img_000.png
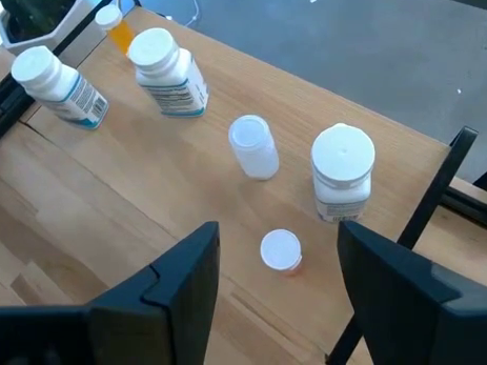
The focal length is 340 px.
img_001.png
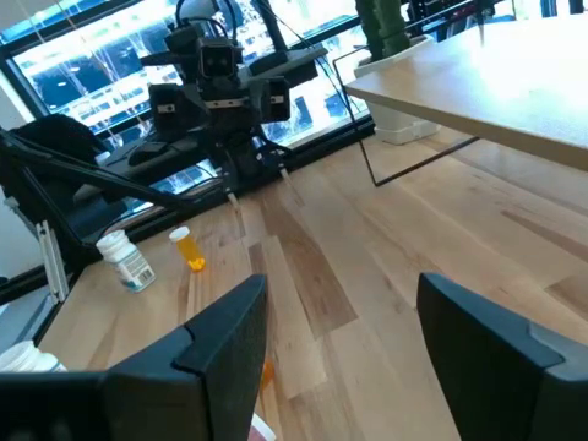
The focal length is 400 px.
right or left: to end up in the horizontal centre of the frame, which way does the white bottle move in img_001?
Right.
